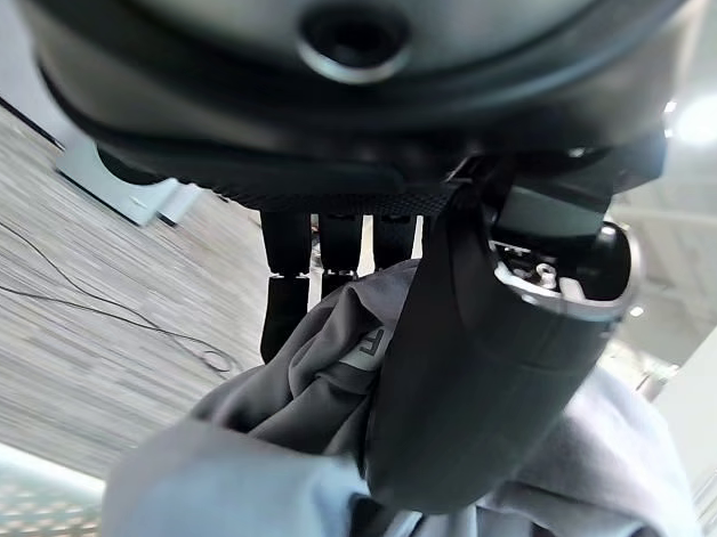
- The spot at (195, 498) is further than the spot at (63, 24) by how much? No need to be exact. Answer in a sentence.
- The depth offset of the spot at (195, 498) relative to the spot at (63, 24) is 3 cm.
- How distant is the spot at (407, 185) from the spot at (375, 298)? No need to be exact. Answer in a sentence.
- distance from the spot at (375, 298) to the spot at (407, 185) is roughly 4 cm
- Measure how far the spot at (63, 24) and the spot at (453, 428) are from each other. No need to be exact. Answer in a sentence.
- The vector from the spot at (63, 24) to the spot at (453, 428) has a length of 8 cm.
